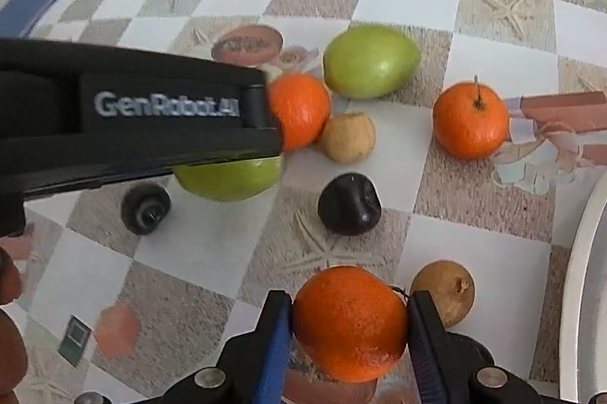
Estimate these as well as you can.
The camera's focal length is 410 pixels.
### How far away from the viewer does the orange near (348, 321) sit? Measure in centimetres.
10.7 centimetres

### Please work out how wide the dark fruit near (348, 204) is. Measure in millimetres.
27 millimetres

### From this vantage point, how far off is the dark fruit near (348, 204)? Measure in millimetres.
171 millimetres

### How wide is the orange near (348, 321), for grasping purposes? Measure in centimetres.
3.5 centimetres

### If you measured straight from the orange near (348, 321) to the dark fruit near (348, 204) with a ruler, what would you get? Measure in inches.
2.8 inches

